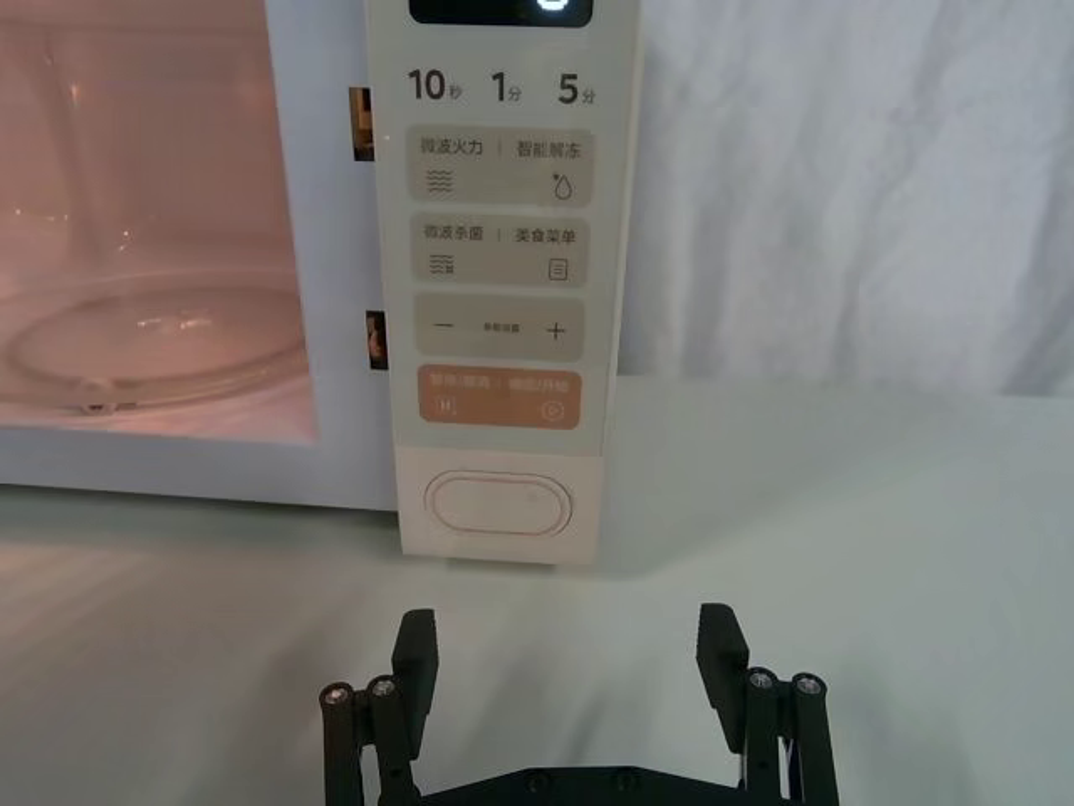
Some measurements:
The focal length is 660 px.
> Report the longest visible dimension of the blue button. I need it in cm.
I can't tell, because I don't see any blue button.
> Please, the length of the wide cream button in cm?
5.7 cm
